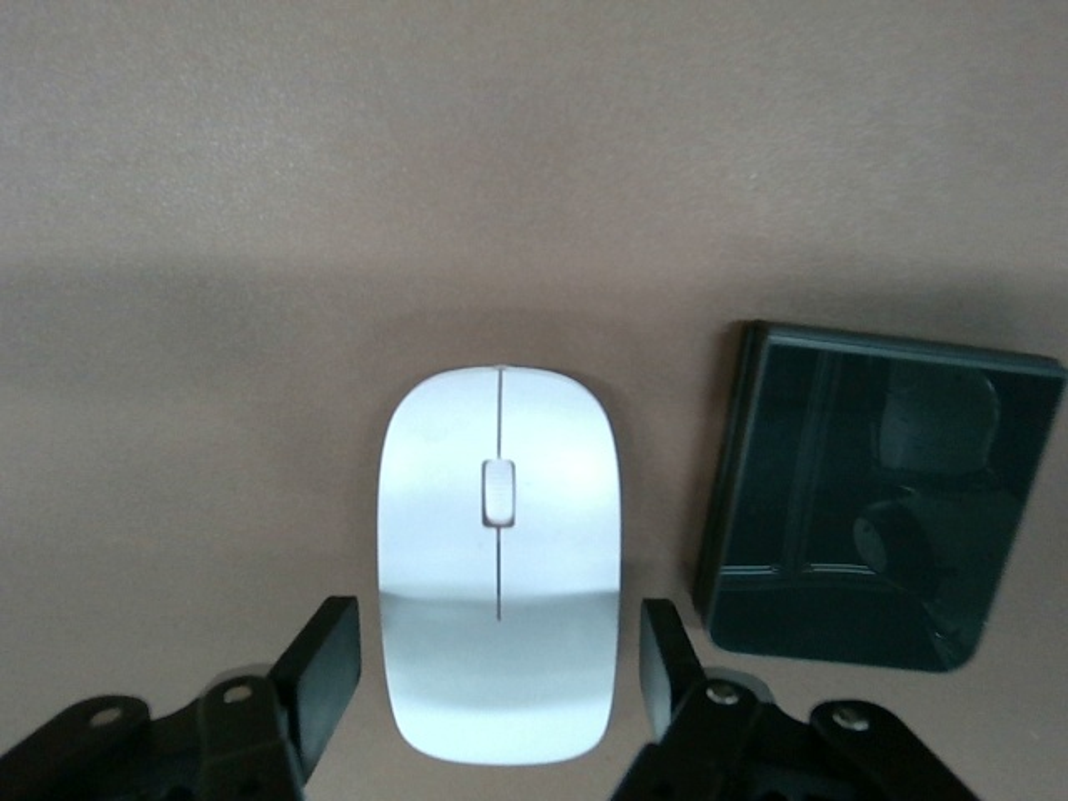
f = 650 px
> Is the breadth of the black phone at (876, 503) smaller than 10 cm?
Options: Yes | No
Yes
> At what distance from the camera does the black phone at (876, 503) appear?
Options: 23.9 cm | 15.3 cm
15.3 cm
> Estimate how far from the lens the white mouse at (498, 576) is.
Options: 14.5 cm | 7.6 cm
14.5 cm
> What is the distance between the black phone at (876, 503) and the white mouse at (498, 576), measured point to point?
Options: 9.1 cm | 4.7 cm | 2.4 cm | 1.2 cm
9.1 cm
